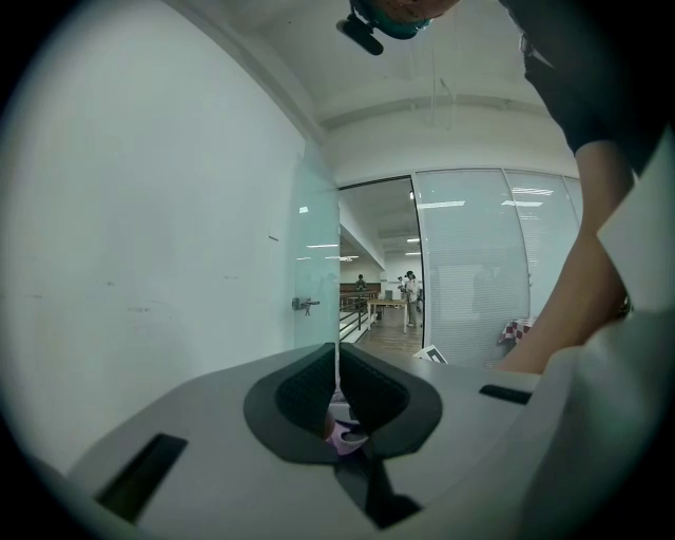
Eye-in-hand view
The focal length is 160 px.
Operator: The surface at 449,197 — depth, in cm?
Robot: Maybe 132.8 centimetres.
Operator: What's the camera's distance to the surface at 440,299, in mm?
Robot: It's roughly 1321 millimetres from the lens.
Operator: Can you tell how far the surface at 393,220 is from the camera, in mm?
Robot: 2241 millimetres from the camera.
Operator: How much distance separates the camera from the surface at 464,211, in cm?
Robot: Maybe 126.9 centimetres.
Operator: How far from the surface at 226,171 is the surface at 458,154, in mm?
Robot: It comes to 2076 millimetres.
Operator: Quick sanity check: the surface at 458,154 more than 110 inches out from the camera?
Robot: No.
